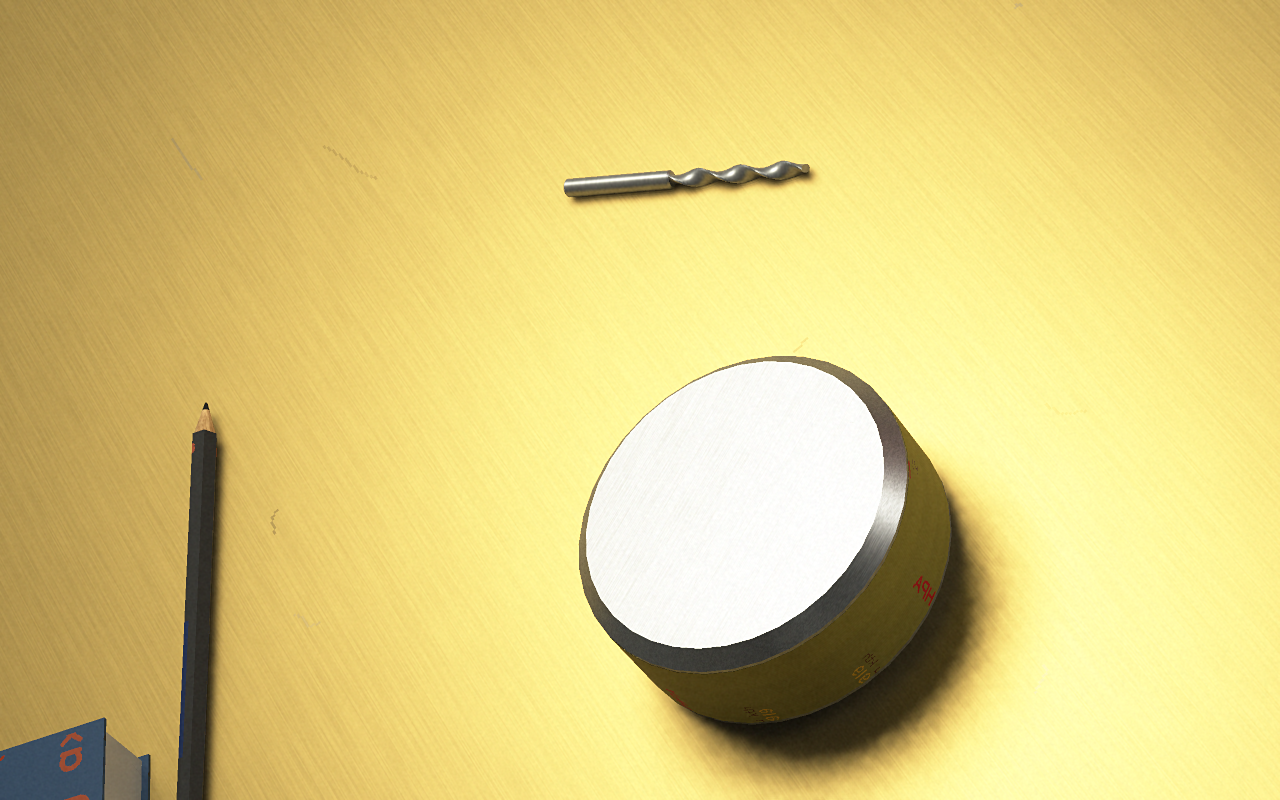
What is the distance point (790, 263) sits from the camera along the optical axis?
0.981 meters

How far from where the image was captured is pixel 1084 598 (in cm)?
88.8

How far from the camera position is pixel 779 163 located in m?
0.995

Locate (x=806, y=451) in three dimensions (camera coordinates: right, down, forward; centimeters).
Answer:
(3.9, 1.2, 90.1)

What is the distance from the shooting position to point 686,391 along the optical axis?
0.927 meters

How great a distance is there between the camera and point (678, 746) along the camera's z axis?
91.8cm

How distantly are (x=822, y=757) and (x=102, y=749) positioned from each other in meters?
0.192

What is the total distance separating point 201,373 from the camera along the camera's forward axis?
1056 millimetres

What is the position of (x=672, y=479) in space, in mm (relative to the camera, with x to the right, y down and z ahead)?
(8, 19, 915)

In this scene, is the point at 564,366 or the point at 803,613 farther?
the point at 564,366

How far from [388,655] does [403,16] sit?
211 mm

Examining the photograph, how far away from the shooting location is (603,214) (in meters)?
1.019

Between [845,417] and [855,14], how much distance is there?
0.156 metres

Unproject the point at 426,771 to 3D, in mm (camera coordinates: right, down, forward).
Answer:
(-52, 91, 948)

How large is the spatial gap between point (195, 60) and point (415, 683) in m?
0.245

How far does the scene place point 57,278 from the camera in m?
1.102

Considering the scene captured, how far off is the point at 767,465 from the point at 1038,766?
0.096 meters

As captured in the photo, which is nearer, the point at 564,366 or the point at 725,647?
the point at 725,647

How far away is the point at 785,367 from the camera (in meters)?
0.917

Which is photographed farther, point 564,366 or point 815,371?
point 564,366

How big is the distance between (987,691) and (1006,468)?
0.195 feet
